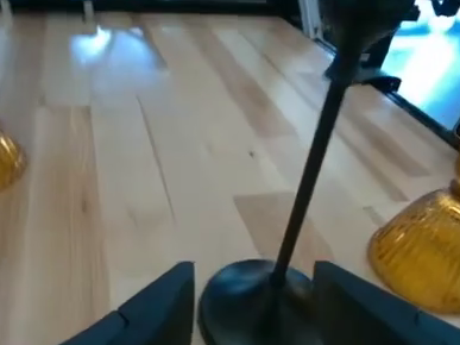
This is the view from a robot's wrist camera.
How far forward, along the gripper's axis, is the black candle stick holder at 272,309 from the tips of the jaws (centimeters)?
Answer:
Approximately 6.0 cm.
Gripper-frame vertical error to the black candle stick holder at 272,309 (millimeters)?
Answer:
Down 49 mm.
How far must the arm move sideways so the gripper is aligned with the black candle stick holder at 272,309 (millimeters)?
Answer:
Right 14 mm.
